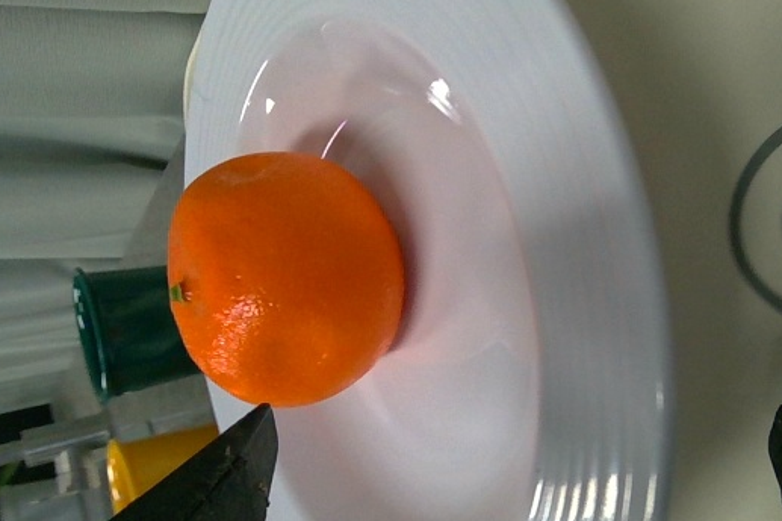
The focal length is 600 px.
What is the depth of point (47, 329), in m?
0.762
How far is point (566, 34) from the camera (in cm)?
9.8
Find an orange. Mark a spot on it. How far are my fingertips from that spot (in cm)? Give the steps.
Where the fingertips would meet: pixel (507, 421), depth ≈ 10.0 cm
Orange: pixel (286, 279), depth ≈ 15.4 cm
Ahead = object depth − fingertip depth = 15.4 − 10.0 = 5.4 cm
Right of the fingertips ≈ -5.2 cm
Down from the fingertips ≈ -2.4 cm
Distance = √(ahead² + right² + down²) = √(5.4² + (-5.2)² + (-2.4)²) = 7.9 cm
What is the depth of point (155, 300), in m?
0.322
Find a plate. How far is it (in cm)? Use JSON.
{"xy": [475, 494], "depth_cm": 16.3}
